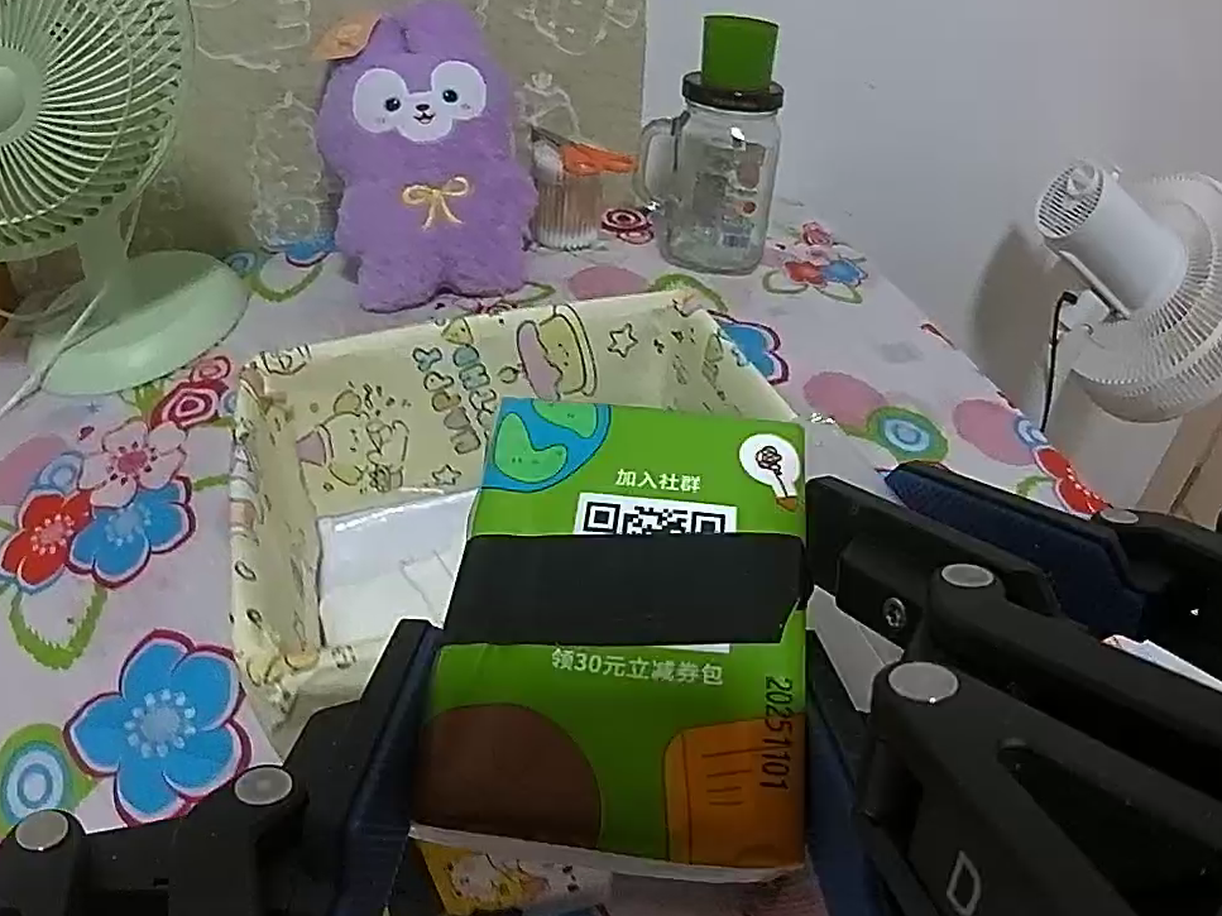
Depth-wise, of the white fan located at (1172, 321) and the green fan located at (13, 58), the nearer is the green fan.
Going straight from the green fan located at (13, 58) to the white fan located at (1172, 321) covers 932 mm.
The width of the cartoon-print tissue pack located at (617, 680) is 49 mm.
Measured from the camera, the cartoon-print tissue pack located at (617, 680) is 98 mm away.
